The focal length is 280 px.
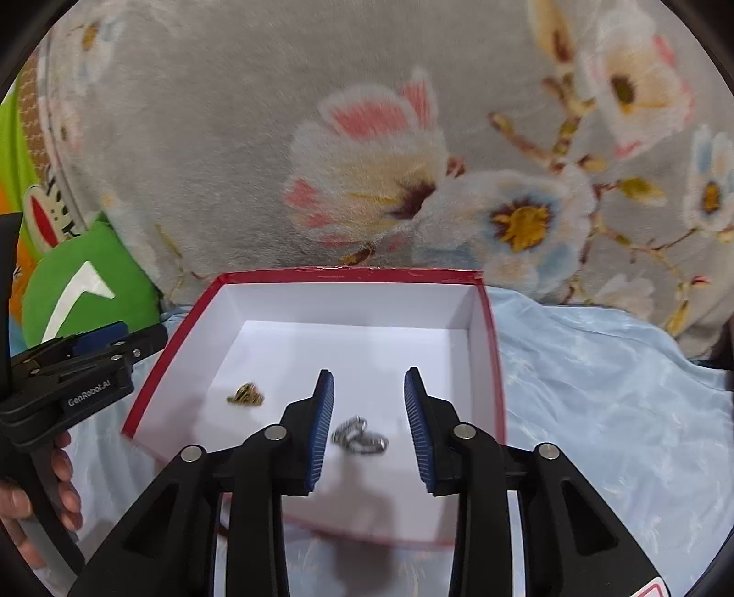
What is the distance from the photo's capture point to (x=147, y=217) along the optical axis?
12.57 inches

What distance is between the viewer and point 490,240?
0.947ft

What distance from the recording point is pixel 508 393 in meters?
0.27

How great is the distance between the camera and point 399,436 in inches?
10.04

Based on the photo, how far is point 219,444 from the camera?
26.2 cm

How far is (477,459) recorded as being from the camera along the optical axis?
6.4 centimetres

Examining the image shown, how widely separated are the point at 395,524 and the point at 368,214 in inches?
12.04

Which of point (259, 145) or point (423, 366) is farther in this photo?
point (423, 366)

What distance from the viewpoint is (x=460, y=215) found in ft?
0.91

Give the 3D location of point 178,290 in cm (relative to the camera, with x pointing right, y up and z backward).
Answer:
(-34.8, 3.2, -43.5)

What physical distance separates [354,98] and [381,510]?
0.36 meters

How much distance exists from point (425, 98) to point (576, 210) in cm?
19.4

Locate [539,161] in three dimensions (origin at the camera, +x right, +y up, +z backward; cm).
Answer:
(16.0, 13.8, -20.6)

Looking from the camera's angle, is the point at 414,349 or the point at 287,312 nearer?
the point at 414,349

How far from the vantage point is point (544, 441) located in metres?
0.23

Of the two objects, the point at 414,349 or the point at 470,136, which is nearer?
the point at 470,136

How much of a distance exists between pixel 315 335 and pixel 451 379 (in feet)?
0.59
